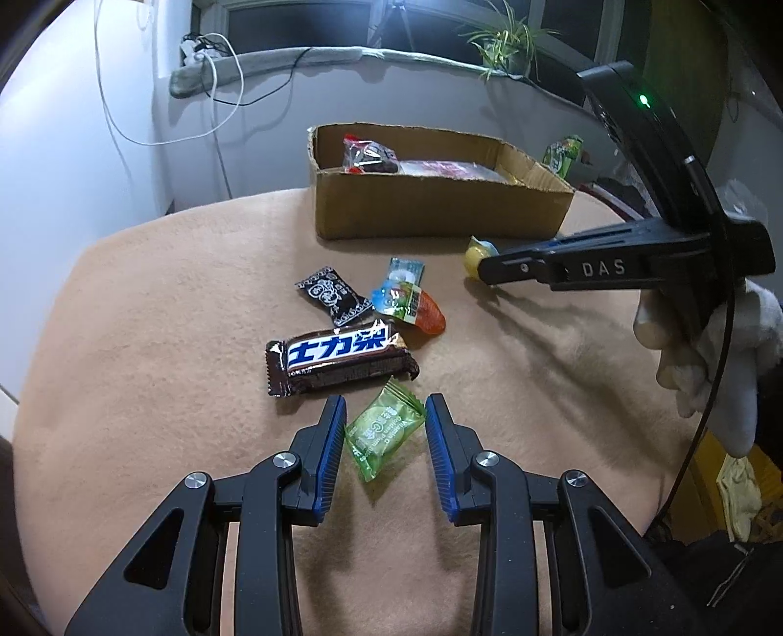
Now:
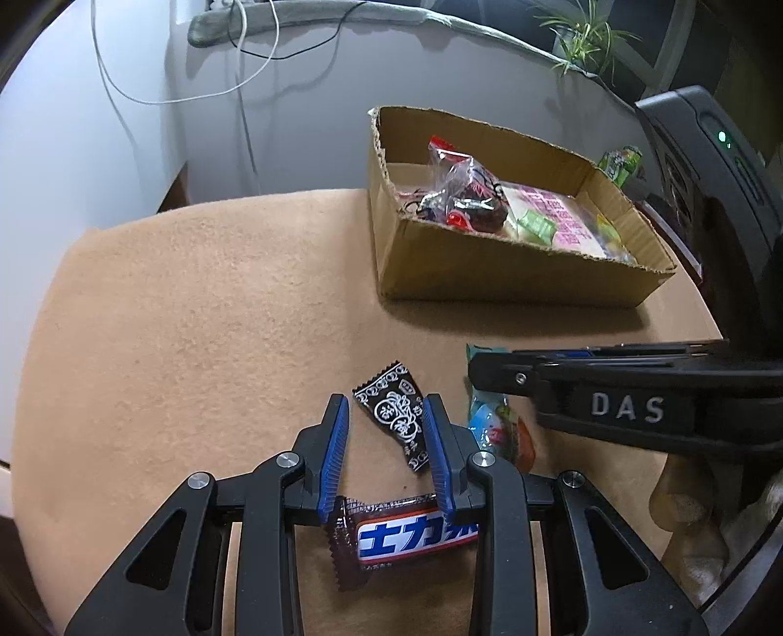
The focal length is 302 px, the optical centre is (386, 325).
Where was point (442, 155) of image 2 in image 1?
[352, 145]
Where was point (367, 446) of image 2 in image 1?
[302, 319]
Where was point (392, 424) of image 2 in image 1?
[319, 296]
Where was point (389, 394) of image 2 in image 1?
[319, 281]
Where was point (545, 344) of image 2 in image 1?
[452, 257]
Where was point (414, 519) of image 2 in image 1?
[329, 338]
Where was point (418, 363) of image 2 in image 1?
[345, 269]
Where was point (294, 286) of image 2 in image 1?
[260, 240]
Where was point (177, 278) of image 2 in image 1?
[178, 247]
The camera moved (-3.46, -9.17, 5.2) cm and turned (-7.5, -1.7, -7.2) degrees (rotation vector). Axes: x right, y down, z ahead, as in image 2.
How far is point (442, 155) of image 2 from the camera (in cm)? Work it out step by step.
In image 1: (352, 145)
Lens distortion: too large to triangulate
Estimated depth ≈ 15.8 cm
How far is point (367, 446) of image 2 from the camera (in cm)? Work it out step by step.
In image 1: (302, 319)
Lens distortion: too large to triangulate
Estimated depth ≈ 13.0 cm
